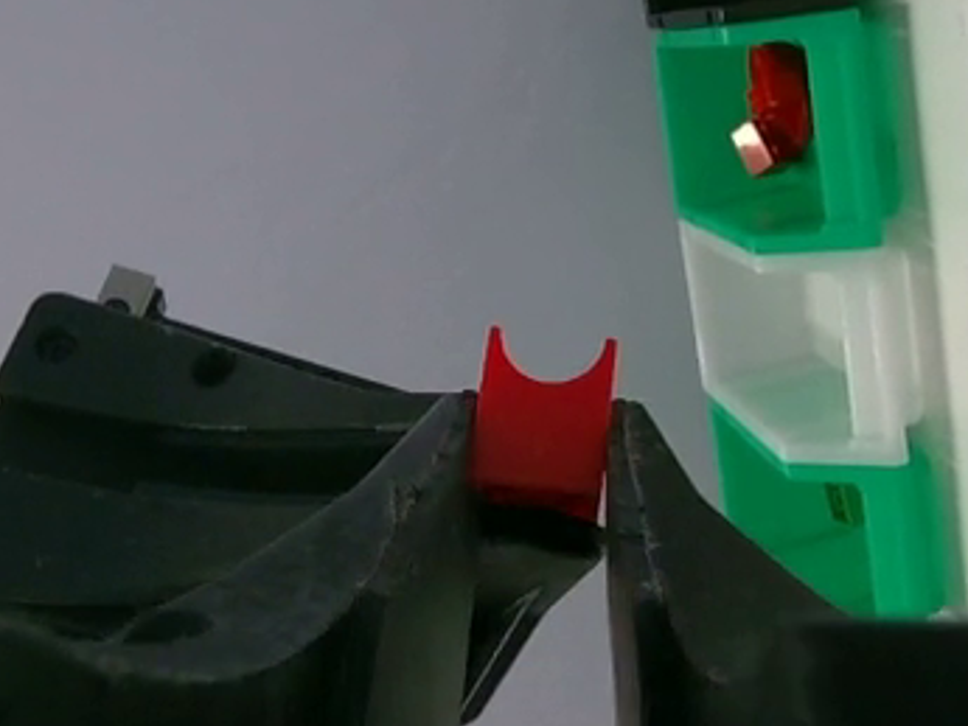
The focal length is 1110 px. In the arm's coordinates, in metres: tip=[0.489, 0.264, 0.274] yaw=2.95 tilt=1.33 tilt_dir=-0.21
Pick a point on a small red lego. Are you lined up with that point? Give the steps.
Small red lego: at (542, 419)
Where the gripper would land if lowered vertically: right of the image
Offset right in the image ≈ 0.007 m, after correcting for the viewing angle (in raw pixels, the point is left of the landing spot)
Offset up in the image ≈ 0.011 m
Image right, in the arm's axes = (cos(yaw), sin(yaw)) = (cos(2.95), sin(2.95)) = (-0.982, 0.190)
Image up, in the arm's axes = (-sin(yaw), cos(yaw)) = (-0.190, -0.982)
Move = offset right * image right + offset up * image up = 0.007 * (-0.982, 0.190) + 0.011 * (-0.190, -0.982) = (-0.009, -0.009) m
Target = tip + move = (0.489, 0.264) + (-0.009, -0.009) = (0.480, 0.255) m
Length of the move = sqrt((-0.009)^2 + (-0.009)^2) = 0.013 m
Lined up (within 0.02 m)? 0.013 < 0.02, so yes
